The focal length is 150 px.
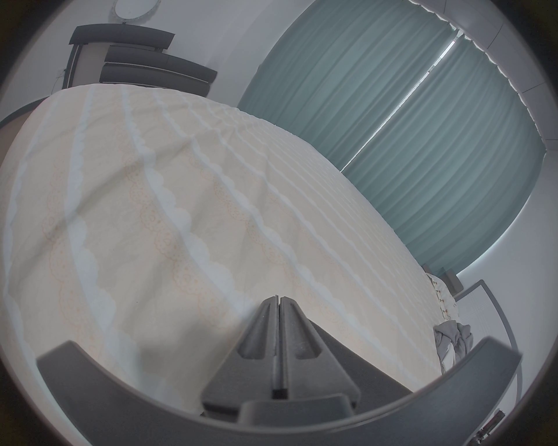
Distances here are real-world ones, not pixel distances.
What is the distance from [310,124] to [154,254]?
64.57 inches

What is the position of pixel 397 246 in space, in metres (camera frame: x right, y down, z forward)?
(0.608, 0.118, 0.643)

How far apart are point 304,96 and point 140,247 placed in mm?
1776

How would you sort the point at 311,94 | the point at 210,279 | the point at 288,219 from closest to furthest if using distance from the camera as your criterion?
the point at 210,279 → the point at 288,219 → the point at 311,94

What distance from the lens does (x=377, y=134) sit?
1045mm

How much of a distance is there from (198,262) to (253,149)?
280 millimetres

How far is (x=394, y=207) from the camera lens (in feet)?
3.846

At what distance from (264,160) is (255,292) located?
10.20 inches

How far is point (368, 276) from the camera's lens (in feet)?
0.790

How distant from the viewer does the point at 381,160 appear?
1.110 metres

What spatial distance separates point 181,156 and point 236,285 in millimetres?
164

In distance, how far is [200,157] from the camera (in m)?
0.179

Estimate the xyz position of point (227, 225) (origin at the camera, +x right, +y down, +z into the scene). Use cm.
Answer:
(-4.8, 0.2, 13.9)

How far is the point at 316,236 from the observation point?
22.0cm

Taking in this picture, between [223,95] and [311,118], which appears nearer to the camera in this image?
[311,118]

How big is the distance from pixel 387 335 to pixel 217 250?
10.53 inches

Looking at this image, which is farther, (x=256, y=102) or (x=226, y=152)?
(x=256, y=102)

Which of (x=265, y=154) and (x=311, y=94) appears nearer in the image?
(x=265, y=154)

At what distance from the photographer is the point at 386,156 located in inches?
42.36

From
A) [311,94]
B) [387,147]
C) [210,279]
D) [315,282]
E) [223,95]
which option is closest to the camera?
[210,279]

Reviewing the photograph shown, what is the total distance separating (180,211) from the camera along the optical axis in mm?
116

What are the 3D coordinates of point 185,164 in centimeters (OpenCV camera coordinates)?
(-11.0, -6.9, 15.4)

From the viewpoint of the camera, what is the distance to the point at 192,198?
132 mm
